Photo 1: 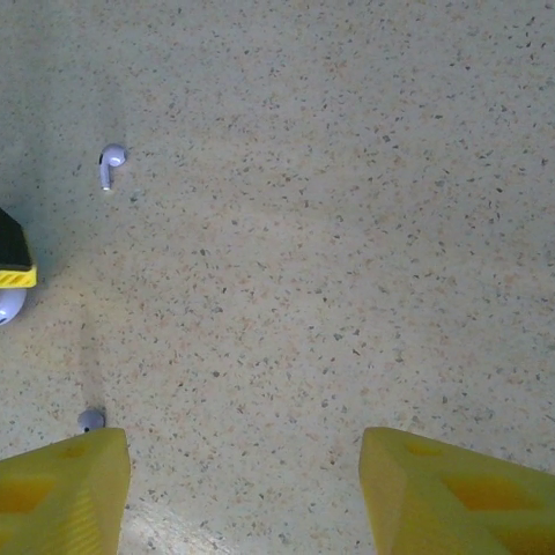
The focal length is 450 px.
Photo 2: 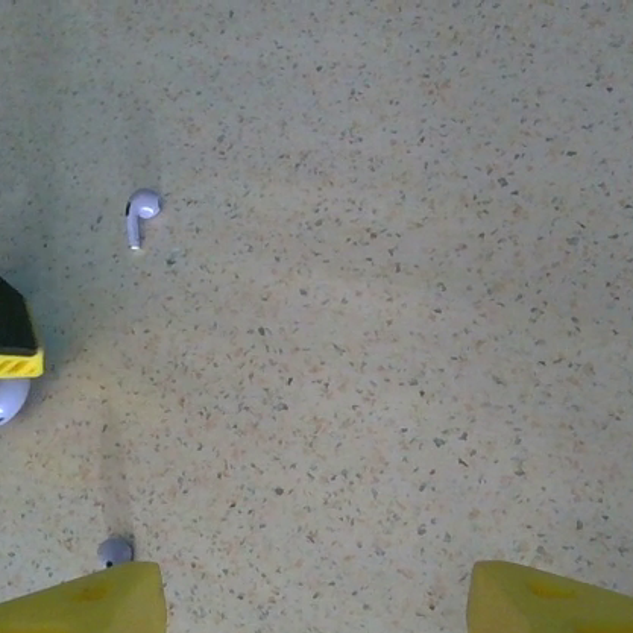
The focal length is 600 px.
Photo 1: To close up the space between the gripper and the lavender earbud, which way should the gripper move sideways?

left

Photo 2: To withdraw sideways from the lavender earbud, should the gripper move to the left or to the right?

right

